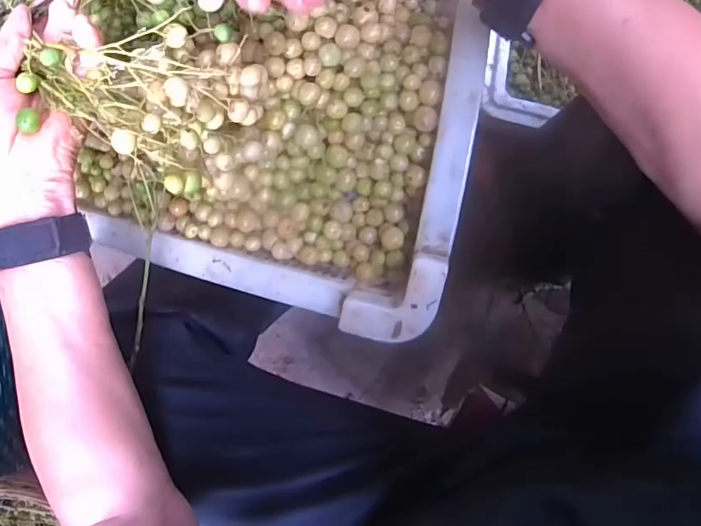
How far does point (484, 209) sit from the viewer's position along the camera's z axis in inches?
26.56

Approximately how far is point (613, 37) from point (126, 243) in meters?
0.370

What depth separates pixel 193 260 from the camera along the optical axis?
15.21 inches

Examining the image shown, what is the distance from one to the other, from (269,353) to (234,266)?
403 mm

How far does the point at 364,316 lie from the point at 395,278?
0.046 metres

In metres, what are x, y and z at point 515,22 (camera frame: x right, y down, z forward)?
(0.079, -0.107, 0.215)

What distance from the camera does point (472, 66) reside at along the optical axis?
0.314 meters

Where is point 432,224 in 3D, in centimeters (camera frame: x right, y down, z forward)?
(5.4, -2.4, 34.5)

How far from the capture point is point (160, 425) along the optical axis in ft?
1.055

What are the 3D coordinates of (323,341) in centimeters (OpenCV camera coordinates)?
(-3.7, 11.2, 74.2)

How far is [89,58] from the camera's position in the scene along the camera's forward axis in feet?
0.825

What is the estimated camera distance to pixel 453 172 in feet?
1.100

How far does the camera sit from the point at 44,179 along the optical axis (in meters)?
0.245

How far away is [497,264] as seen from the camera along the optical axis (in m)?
0.690

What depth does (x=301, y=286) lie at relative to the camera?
1.230 ft
